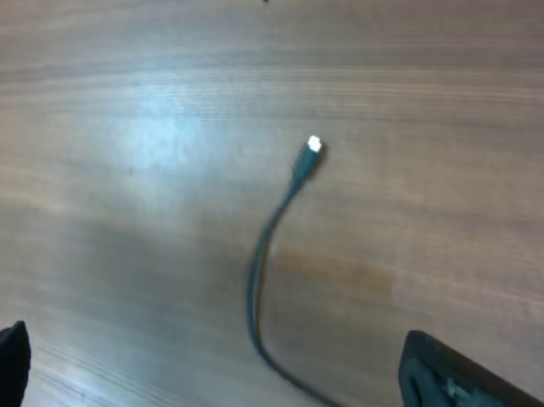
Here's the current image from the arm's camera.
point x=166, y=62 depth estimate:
380 mm
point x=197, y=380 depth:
342 mm
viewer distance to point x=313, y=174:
330 mm
